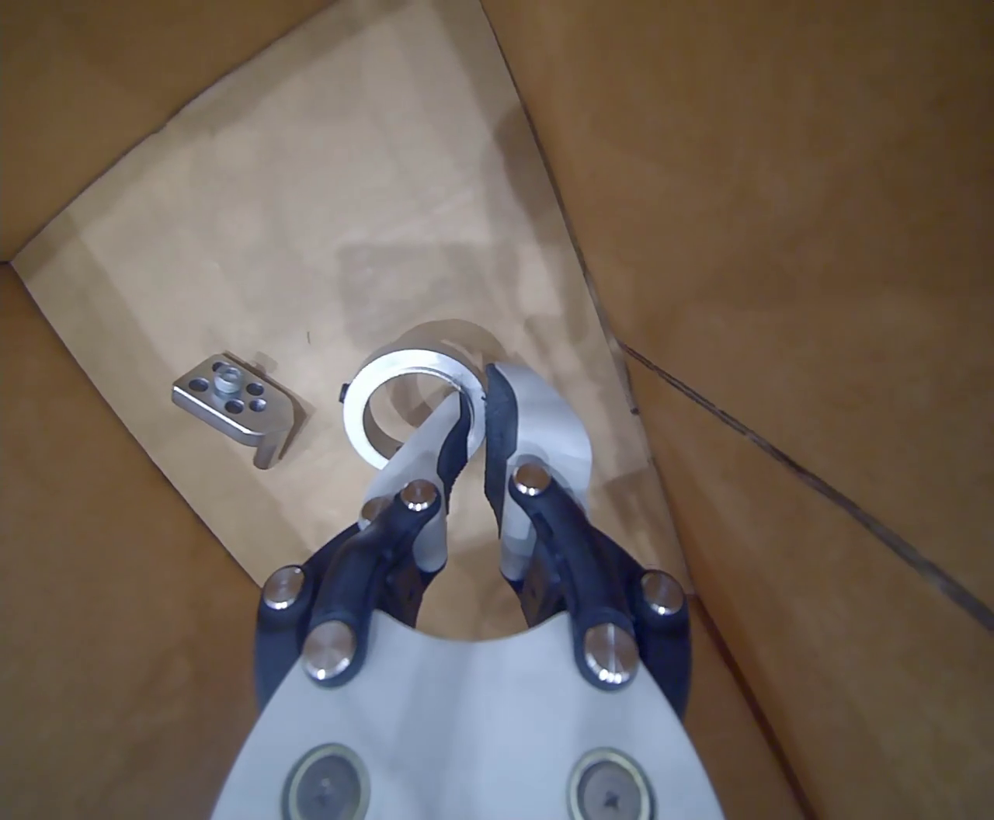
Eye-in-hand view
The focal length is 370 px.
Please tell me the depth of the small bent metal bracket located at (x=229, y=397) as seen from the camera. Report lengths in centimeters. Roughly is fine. 14 centimeters
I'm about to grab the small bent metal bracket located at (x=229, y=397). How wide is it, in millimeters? 26 millimeters
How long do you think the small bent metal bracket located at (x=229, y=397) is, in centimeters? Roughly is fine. 4 centimeters
